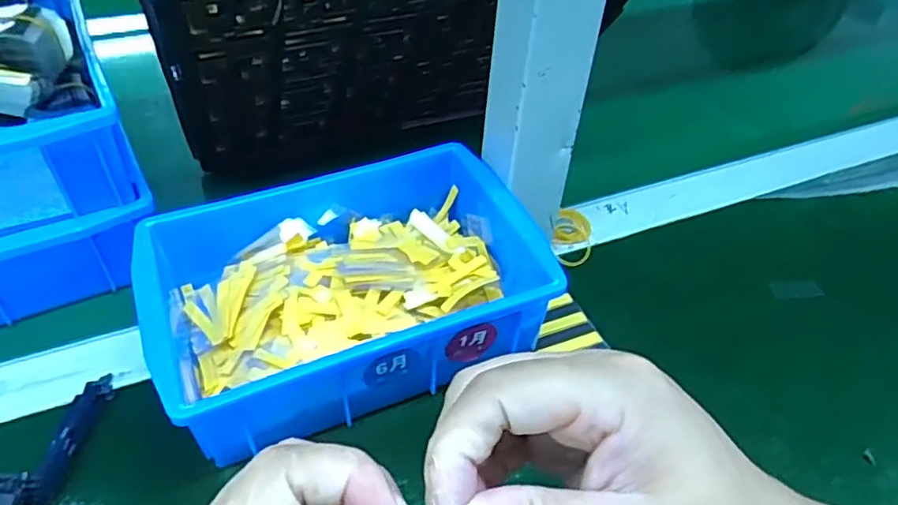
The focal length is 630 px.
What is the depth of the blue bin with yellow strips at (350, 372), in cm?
34.4
